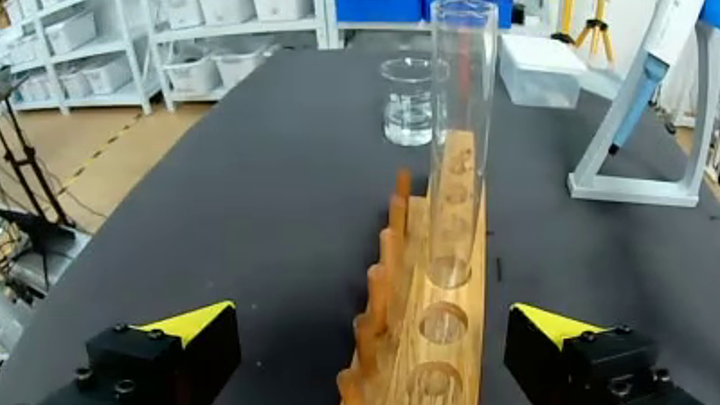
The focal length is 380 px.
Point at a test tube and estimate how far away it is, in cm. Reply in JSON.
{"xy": [465, 24], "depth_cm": 10.2}
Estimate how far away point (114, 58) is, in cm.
240.2
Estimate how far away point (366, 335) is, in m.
0.203
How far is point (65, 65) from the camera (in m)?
2.538
